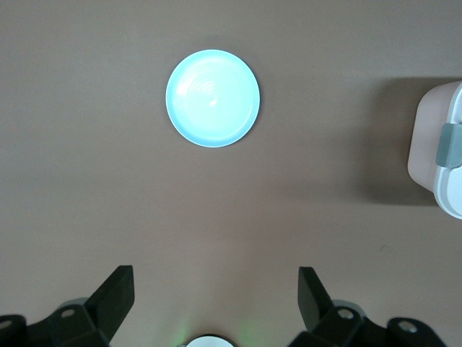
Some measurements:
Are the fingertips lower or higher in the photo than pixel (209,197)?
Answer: Lower.
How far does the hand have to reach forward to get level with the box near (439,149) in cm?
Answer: 27.1 centimeters.
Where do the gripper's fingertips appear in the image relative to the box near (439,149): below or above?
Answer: Below.
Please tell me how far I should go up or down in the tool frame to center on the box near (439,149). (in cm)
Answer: Up: 8.1 centimeters.
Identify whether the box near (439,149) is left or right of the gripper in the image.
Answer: Right.
